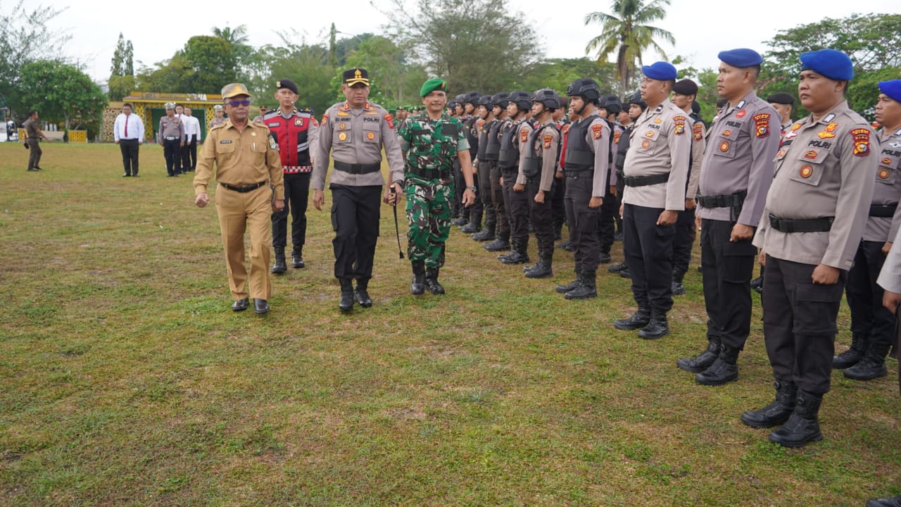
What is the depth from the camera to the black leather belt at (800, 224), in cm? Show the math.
Edges: (769, 223), (832, 225)
Actual size across the line of sight ≈ 34.9 cm
Size in the image = sqrt((832 - 769)^2 + (225 - 223)^2) = 63 px
Focal length ≈ 620 px
Distance from the camera = focal length * actual size / size in the image = 620 * 34.9 / 63 = 343.5 cm
